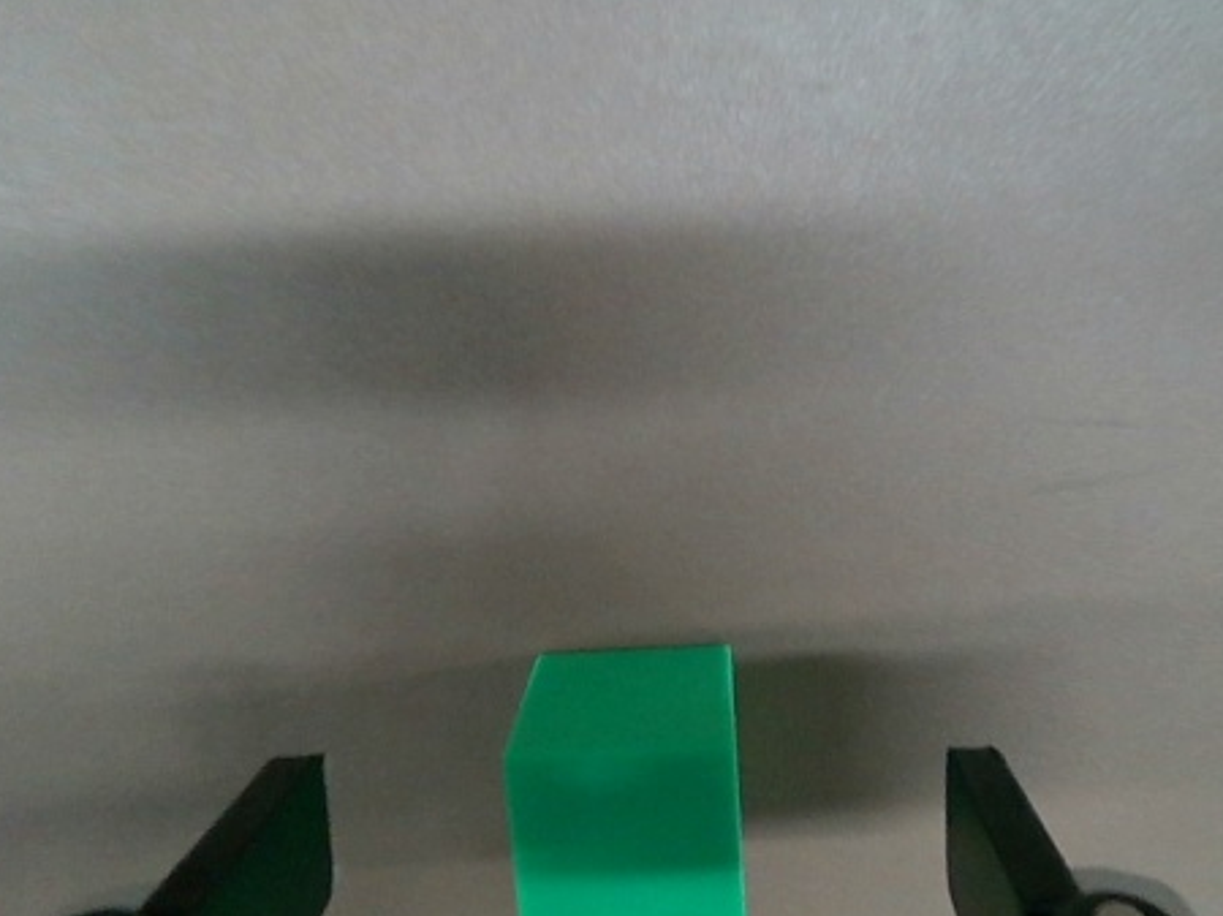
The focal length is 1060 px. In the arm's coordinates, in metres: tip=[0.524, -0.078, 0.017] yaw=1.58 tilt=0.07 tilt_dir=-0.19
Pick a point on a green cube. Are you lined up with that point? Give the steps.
Green cube: pixel (629, 803)
Spot straight below the gripper: (638, 770)
Gap right in the picture ≈ 0.000 m
Gap up in the picture ≈ 0.004 m
Picture right, in the arm's axes = (cos(yaw), sin(yaw)) = (cos(1.58), sin(1.58)) = (-0.009, 1.000)
Picture up, in the arm's axes = (-sin(yaw), cos(yaw)) = (-1.000, -0.009)
Move = gap right × picture right + gap up × picture up = 0.000 × (-0.009, 1.000) + 0.004 × (-1.000, -0.009) = (-0.004, 0.000) m
Target = tip + move = (0.524, -0.078) + (-0.004, 0.000) = (0.520, -0.078) m
Distance to move = √((-0.004)² + 0.000²) = 0.004 m
Lined up (within 0.02 m)? 0.004 < 0.02, so yes
